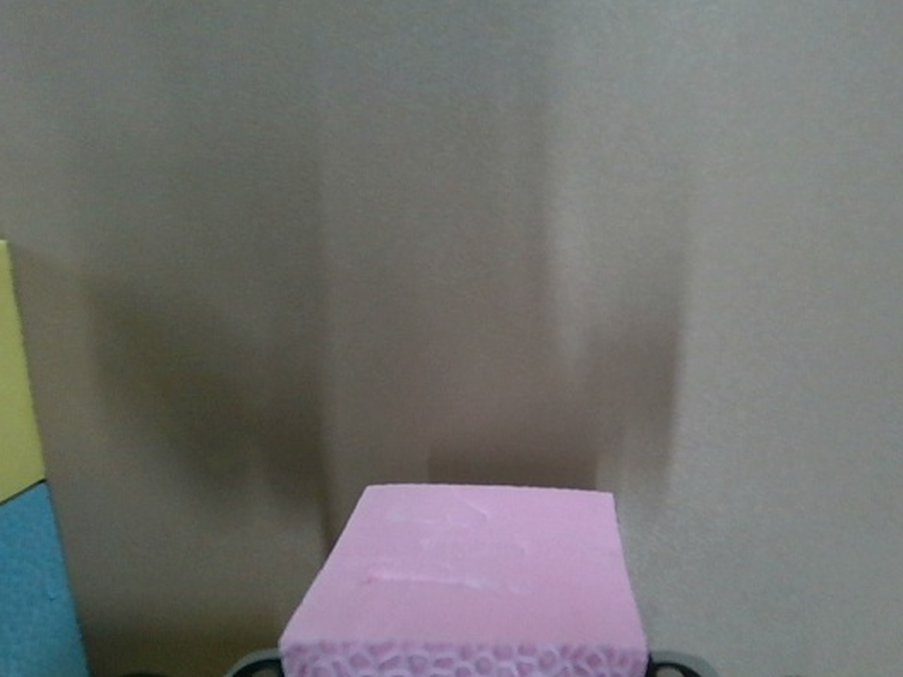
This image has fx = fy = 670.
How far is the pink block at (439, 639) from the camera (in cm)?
10.5
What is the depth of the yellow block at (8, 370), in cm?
15.9
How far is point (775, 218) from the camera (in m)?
0.156
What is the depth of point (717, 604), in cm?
18.1
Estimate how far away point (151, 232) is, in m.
0.155
